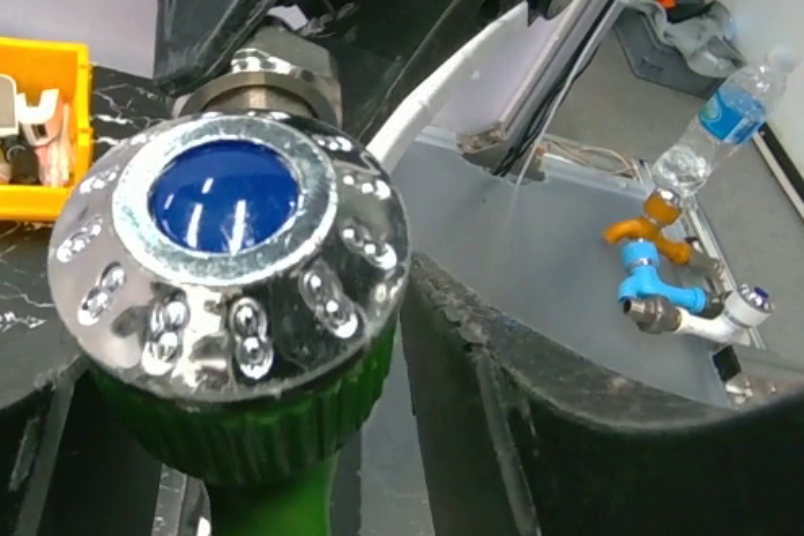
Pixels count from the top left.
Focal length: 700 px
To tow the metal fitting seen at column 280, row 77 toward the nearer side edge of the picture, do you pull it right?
No
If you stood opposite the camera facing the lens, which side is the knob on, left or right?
Right
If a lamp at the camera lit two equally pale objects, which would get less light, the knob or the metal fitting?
The metal fitting
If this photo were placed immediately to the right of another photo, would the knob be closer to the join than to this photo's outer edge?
Yes
